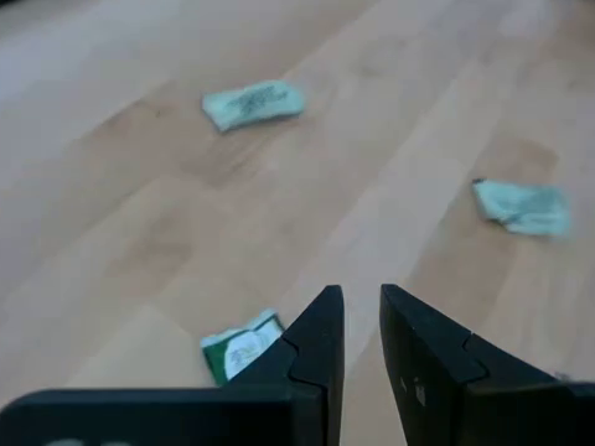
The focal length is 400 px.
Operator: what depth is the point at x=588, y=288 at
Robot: Maybe 22.6 cm.
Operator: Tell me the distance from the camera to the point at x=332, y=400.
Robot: Somewhere near 6.6 cm.
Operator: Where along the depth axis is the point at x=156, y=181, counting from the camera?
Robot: It's roughly 21.9 cm from the lens.
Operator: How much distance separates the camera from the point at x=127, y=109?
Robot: Roughly 23.9 cm.
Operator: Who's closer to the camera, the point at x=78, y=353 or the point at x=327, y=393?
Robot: Should be the point at x=327, y=393.
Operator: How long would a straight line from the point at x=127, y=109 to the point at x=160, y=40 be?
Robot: Looks like 6.6 cm.
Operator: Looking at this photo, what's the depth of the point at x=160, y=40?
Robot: 27.3 cm.
